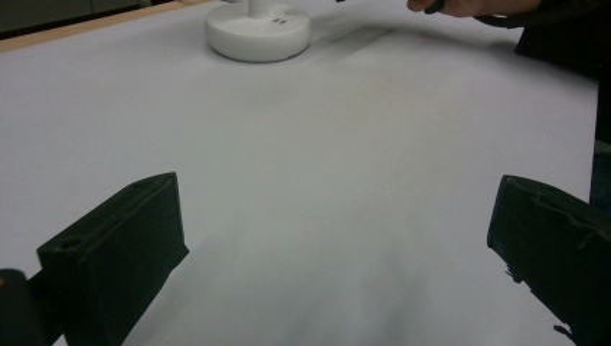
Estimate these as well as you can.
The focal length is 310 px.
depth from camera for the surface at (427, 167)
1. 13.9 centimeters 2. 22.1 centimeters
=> 2
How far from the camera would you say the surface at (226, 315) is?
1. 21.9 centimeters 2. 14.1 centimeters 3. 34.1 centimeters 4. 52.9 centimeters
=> 2
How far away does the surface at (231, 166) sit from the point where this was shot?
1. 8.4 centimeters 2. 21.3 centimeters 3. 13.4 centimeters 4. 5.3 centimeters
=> 2
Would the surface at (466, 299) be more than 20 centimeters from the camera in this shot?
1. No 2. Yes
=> 1
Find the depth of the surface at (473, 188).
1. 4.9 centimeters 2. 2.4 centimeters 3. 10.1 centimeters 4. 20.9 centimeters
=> 4
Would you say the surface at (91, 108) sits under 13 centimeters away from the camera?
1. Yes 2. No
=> 2
